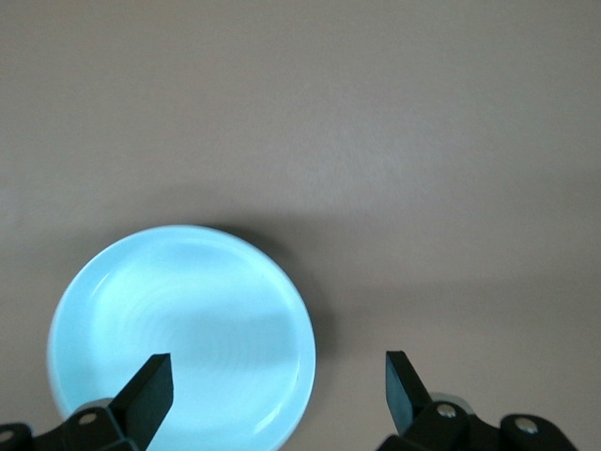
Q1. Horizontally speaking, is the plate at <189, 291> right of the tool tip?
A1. No.

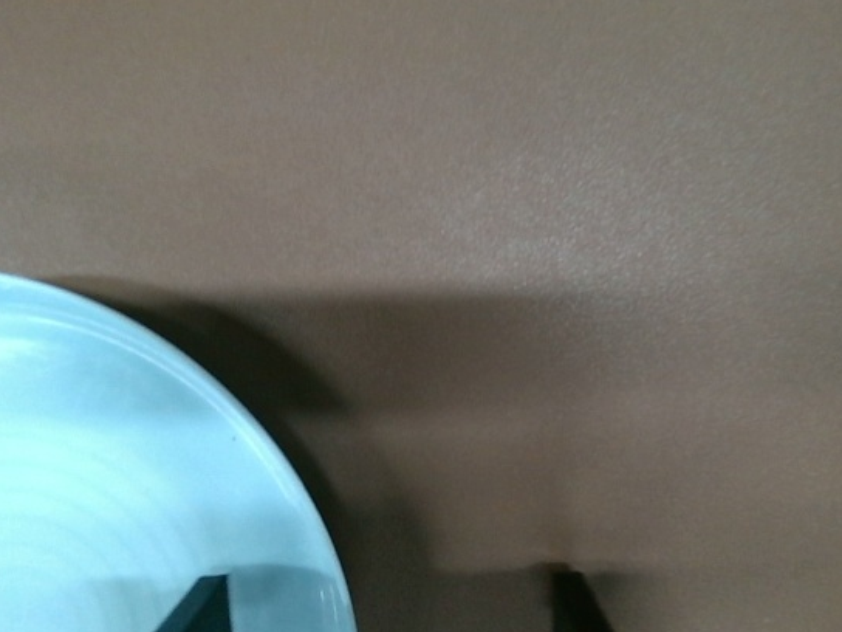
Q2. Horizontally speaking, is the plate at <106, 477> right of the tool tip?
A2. No.

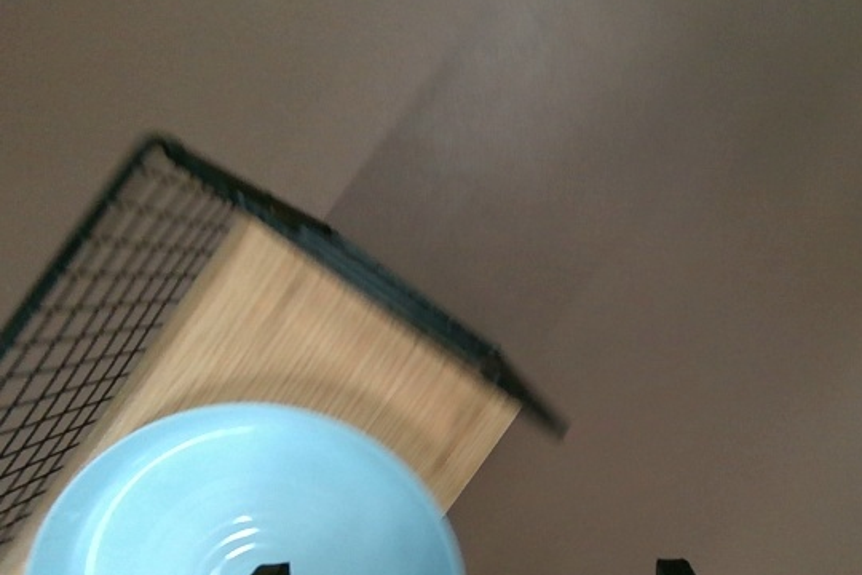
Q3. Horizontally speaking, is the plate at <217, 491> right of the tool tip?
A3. No.

